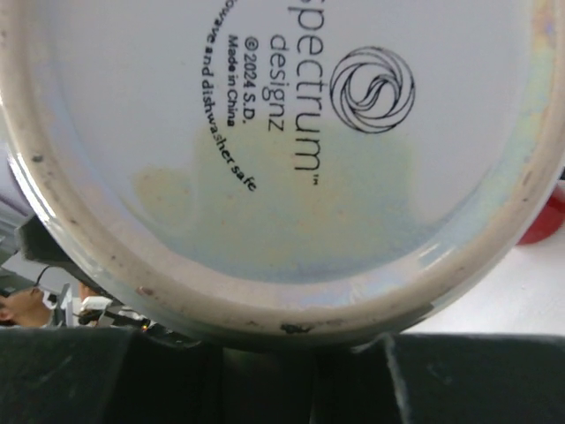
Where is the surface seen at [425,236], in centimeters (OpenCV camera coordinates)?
(2.8, 0.4, 6.7)

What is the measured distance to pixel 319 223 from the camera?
65mm

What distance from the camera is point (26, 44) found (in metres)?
0.061

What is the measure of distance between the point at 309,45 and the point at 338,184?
0.027 m

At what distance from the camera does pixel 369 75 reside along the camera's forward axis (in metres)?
0.066

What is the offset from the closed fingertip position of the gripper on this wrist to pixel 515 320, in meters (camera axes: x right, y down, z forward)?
(0.249, 0.091, 0.211)

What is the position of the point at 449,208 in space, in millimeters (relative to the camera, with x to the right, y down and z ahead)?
(33, -1, 68)

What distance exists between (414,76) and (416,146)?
0.045ft

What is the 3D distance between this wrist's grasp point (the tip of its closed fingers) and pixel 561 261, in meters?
0.353

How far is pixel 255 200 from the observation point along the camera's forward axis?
6.5 centimetres

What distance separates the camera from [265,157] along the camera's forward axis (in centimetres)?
6.5

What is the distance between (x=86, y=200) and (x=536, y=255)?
44.3 cm

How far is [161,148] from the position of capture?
0.208 ft

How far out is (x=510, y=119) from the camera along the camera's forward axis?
0.224ft

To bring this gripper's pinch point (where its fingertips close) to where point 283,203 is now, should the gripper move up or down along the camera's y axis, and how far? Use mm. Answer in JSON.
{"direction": "up", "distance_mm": 22}

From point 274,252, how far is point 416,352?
0.115ft

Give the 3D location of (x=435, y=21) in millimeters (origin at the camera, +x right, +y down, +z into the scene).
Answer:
(30, -37, 66)

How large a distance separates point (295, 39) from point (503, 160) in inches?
1.86

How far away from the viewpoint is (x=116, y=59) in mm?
64

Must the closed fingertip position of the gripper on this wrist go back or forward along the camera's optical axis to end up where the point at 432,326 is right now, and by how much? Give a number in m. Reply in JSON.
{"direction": "forward", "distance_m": 0.292}

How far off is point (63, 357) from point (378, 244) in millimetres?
52

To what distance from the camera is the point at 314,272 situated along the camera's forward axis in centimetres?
6.4
